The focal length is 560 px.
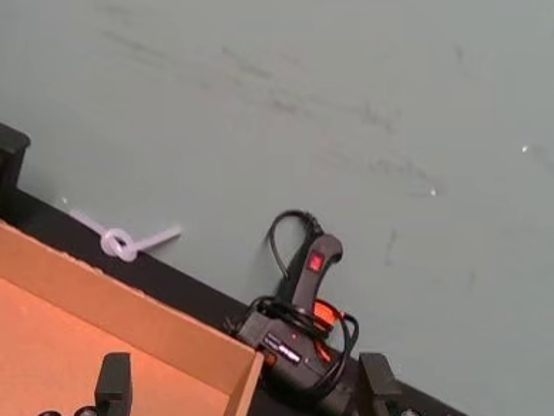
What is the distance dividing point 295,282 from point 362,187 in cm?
8.4

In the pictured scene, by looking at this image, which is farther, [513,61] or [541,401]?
[541,401]

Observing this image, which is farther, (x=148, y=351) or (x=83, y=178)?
(x=83, y=178)

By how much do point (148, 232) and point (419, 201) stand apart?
21.6cm

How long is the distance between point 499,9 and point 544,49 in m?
0.04

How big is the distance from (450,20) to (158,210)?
0.26 metres

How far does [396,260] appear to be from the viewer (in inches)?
16.59

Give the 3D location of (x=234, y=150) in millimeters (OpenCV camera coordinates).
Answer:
(-33, -43, 422)

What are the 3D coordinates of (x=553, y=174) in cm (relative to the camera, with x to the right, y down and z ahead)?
(17.9, -2.2, 38.0)

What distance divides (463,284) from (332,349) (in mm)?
108

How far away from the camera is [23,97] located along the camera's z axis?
0.45m

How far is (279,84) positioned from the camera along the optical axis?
39.9 cm

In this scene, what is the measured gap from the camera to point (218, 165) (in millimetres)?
429

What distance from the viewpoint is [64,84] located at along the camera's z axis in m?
0.44

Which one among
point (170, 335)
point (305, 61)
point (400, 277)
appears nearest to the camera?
point (170, 335)

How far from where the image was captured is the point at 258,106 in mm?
407

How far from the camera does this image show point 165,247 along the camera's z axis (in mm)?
462

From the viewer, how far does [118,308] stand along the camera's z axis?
35.8 cm

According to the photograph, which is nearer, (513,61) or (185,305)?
(513,61)

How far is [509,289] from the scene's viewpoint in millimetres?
411

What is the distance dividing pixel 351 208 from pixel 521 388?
186mm

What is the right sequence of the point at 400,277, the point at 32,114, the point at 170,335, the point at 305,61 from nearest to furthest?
the point at 170,335 < the point at 305,61 < the point at 400,277 < the point at 32,114

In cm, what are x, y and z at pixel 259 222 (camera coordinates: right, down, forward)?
(-1.4, 1.2, 43.6)
